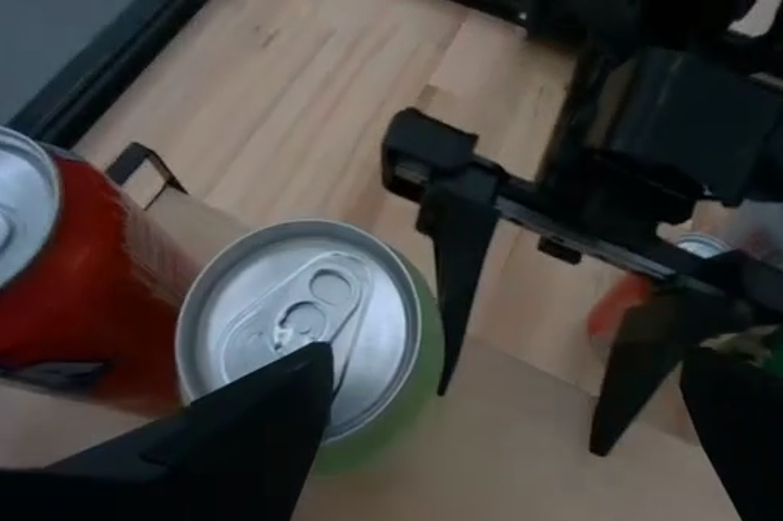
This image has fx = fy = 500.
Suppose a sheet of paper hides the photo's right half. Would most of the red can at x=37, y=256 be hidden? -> no
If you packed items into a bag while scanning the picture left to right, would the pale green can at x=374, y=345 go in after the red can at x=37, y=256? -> yes
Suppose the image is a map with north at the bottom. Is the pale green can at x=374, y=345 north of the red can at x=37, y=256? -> yes
